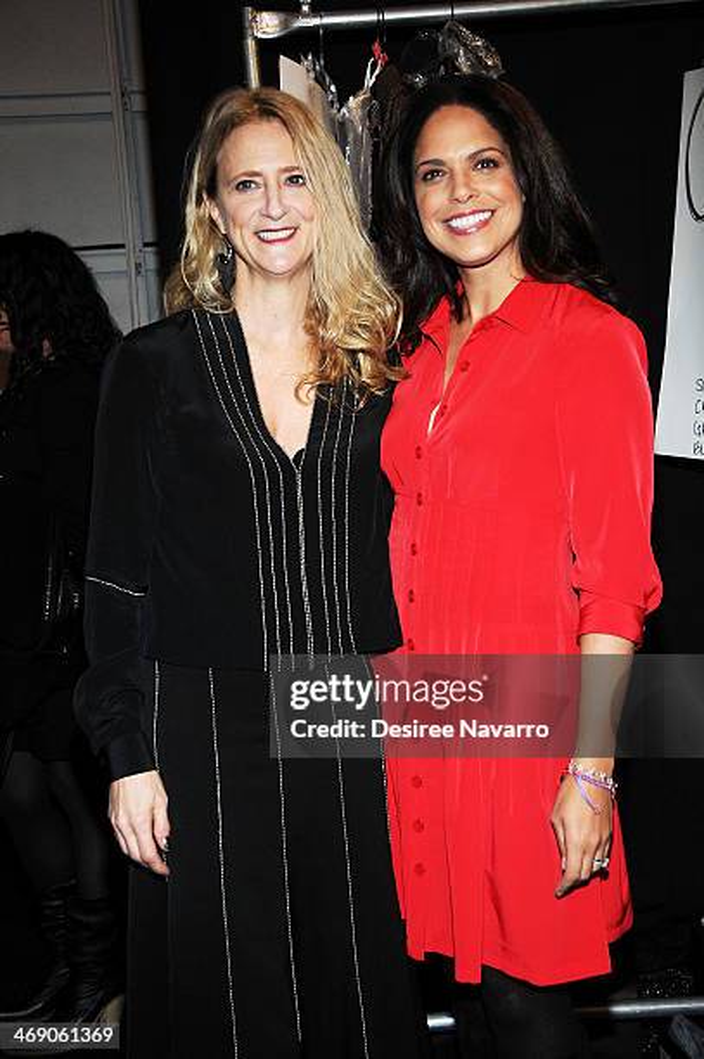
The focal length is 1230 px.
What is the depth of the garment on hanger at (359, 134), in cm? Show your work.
Endpoints: (378, 41), (361, 214)
True size ≈ 31.2 cm
Apparent size = √((378 − 361)² + (214 − 41)²) = 174 px
Depth = focal length × true size ÷ apparent size = 1230 × 31.2 ÷ 174 = 220.6 cm
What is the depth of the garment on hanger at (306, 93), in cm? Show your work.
Endpoints: (281, 55), (334, 135)
True size ≈ 17.1 cm
Apparent size = √((334 − 281)² + (135 − 55)²) = 96 px
Depth = focal length × true size ÷ apparent size = 1230 × 17.1 ÷ 96 = 219.1 cm
